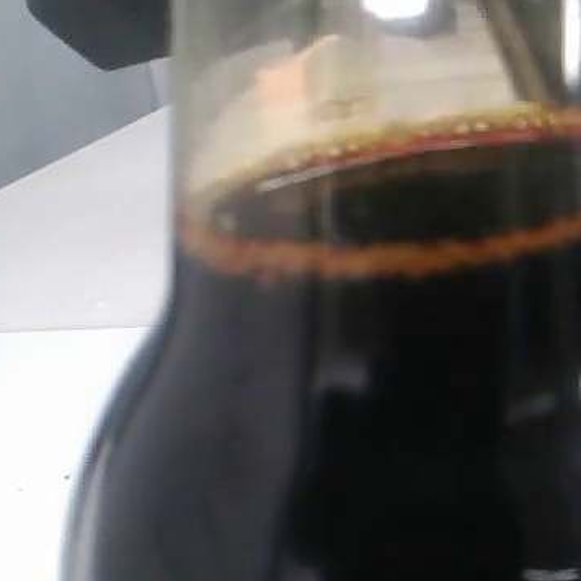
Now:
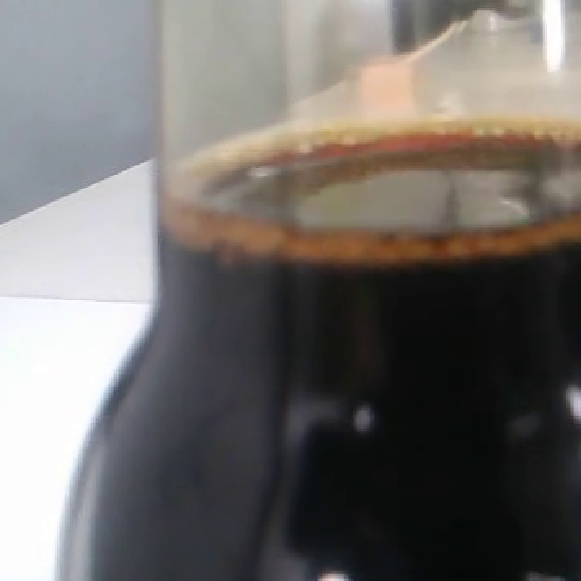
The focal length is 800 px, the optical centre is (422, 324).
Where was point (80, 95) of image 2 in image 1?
out of view
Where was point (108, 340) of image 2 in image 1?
out of view
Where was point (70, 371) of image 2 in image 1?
out of view
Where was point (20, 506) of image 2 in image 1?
out of view
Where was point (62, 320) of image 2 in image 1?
out of view
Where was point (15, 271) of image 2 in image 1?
out of view
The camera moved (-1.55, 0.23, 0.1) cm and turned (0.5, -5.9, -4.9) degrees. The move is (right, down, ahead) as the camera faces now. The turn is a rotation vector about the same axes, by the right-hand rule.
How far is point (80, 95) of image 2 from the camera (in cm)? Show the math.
Match in image 1: out of view, so can't triangulate
Depth by eye ~ 133.3 cm
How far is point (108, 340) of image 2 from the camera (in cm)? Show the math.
Match in image 1: out of view, so can't triangulate
Depth by eye ~ 49.5 cm
